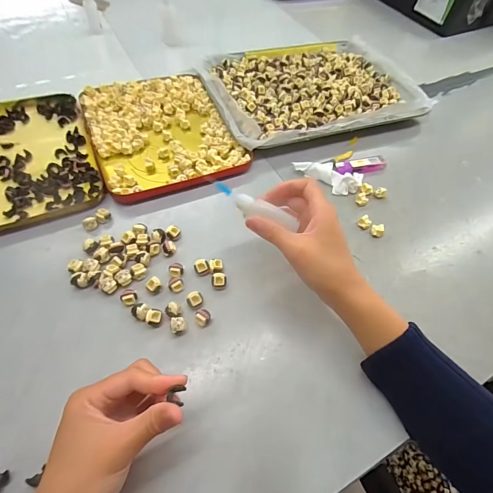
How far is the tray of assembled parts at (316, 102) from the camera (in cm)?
55.3
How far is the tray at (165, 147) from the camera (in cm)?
47.2
